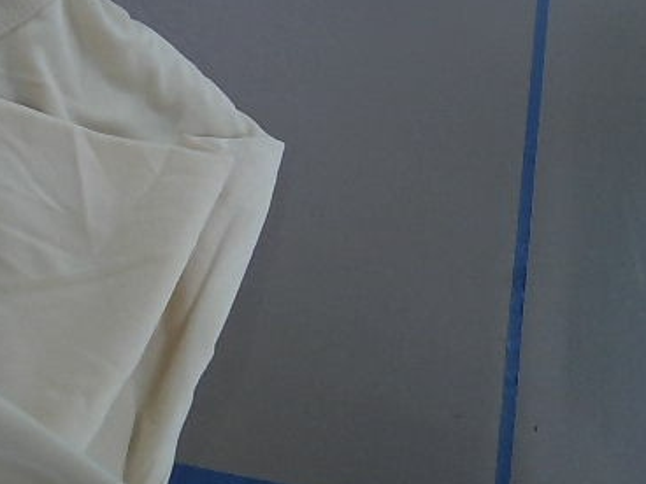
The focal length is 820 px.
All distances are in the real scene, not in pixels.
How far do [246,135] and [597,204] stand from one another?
0.253 meters

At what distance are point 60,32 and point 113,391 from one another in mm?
134

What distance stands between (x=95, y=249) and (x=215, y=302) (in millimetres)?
50

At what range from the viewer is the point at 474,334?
42.1 cm

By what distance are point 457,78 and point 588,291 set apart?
0.480 ft

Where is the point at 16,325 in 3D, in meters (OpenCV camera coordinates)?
(-0.104, 0.028, 0.270)

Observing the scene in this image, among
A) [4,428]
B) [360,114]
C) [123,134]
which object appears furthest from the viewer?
[360,114]

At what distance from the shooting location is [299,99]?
0.376 meters

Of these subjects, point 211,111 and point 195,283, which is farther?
point 211,111

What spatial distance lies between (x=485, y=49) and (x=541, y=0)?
0.231 ft

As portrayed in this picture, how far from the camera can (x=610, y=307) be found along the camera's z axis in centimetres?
49.5

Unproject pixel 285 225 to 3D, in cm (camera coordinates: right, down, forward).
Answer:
(-1.7, -0.7, 35.8)

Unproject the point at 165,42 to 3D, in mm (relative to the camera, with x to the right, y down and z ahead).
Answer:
(-64, -82, 329)

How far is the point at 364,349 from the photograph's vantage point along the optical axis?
375 millimetres

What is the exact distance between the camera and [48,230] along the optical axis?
0.284 metres

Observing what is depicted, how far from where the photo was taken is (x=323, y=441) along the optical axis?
0.352m

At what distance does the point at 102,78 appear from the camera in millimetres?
309

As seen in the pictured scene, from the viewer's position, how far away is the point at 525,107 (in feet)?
1.572

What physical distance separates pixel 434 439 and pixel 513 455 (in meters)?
0.056

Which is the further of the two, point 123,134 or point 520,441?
point 520,441

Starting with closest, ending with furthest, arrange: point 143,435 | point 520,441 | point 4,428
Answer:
point 4,428 → point 143,435 → point 520,441

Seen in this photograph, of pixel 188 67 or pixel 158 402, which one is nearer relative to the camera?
pixel 158 402

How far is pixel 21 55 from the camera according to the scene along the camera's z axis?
289 mm
